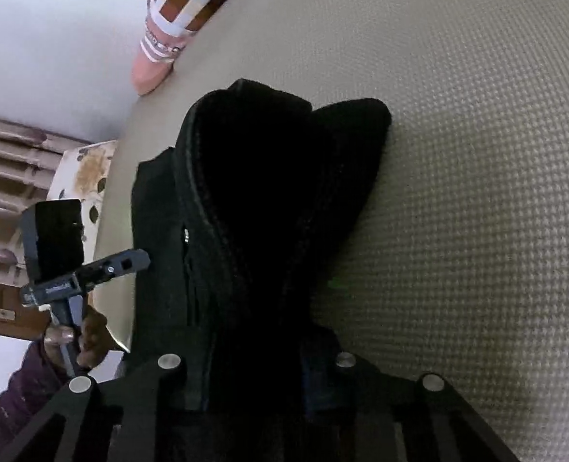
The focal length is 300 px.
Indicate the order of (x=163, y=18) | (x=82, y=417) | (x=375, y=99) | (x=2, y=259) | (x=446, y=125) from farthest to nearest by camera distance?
(x=2, y=259) > (x=163, y=18) > (x=375, y=99) > (x=446, y=125) > (x=82, y=417)

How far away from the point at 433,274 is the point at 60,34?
1045 millimetres

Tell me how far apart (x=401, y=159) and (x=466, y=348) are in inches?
3.33

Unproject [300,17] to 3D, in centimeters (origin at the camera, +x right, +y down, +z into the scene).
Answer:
(1.9, -18.3, 20.8)

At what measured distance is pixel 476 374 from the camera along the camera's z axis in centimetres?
8.2

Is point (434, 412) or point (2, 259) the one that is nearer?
point (434, 412)

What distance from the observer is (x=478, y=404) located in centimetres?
7.7

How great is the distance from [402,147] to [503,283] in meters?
0.07

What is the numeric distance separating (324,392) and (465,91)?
13.0 centimetres

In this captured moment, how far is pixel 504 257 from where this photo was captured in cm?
8.5

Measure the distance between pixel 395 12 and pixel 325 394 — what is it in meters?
0.20

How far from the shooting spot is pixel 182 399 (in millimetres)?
69

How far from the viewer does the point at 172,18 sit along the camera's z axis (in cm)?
37.6

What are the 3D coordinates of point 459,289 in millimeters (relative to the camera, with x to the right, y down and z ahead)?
(66, 22, 96)

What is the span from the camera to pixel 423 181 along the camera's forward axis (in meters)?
0.12

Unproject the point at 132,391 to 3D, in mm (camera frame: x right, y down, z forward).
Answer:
(-41, 45, 65)

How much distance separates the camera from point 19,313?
39.70 inches

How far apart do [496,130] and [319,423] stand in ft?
0.40

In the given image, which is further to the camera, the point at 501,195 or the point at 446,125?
the point at 446,125

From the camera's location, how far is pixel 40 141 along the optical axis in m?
1.01

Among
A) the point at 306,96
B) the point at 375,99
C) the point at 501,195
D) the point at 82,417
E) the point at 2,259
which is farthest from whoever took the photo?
the point at 2,259

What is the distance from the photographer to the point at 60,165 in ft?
3.17

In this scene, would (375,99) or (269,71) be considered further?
(269,71)
